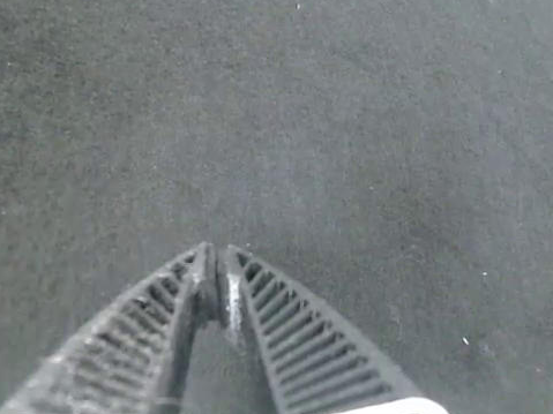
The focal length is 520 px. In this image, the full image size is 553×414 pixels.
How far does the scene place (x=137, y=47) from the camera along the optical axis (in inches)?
7.32

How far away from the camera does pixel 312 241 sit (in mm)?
179

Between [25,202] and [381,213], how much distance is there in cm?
11.8

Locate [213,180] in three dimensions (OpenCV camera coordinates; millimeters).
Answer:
(-22, -9, 177)

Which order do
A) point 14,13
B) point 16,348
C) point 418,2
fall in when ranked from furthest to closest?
point 418,2
point 14,13
point 16,348

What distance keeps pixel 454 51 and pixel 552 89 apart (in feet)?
0.160

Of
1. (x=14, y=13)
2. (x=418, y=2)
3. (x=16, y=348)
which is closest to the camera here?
(x=16, y=348)

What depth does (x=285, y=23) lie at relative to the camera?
0.683ft

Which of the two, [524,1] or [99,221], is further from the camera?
[524,1]

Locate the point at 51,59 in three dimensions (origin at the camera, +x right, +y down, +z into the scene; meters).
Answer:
(-0.077, -0.050, 0.175)

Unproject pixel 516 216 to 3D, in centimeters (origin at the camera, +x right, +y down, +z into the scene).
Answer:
(9.2, 0.3, 20.6)

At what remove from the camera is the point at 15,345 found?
14.4 cm

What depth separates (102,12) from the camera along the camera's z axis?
0.613ft

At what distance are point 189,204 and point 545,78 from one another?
0.172 metres

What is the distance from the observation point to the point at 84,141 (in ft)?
0.554

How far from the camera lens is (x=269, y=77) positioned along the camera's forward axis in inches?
7.77

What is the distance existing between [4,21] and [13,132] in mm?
43

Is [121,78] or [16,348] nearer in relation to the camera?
[16,348]

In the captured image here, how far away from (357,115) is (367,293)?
0.225 ft

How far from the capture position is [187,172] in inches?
6.89

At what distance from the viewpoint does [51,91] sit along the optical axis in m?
0.171

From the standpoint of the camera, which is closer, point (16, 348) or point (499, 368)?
point (16, 348)

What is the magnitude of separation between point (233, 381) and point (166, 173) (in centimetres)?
6.9
